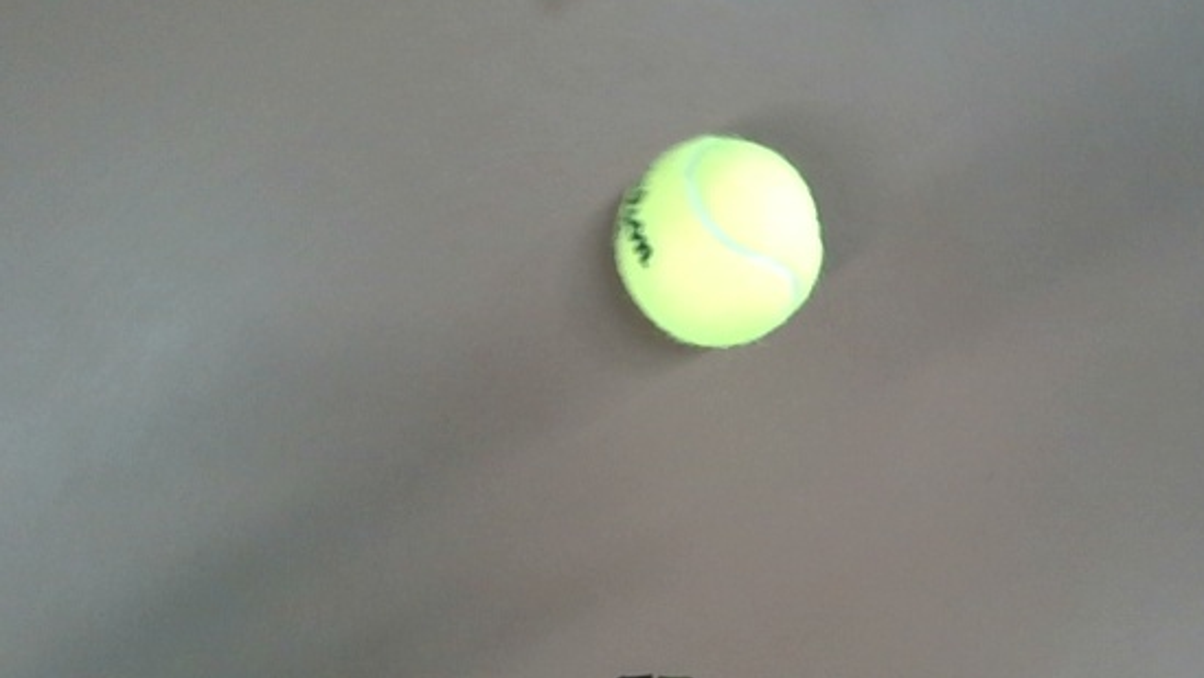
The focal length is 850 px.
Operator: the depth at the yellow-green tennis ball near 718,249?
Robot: around 260 mm
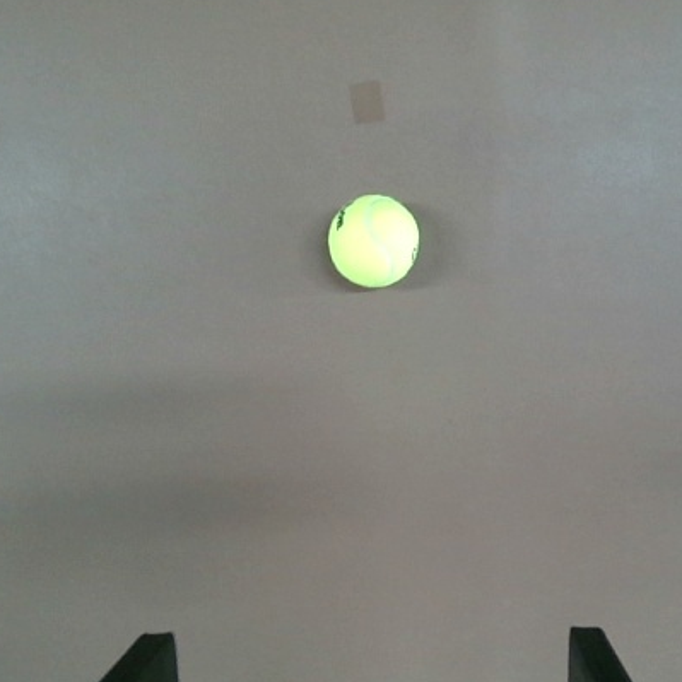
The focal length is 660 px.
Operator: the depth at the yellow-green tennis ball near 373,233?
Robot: around 472 mm
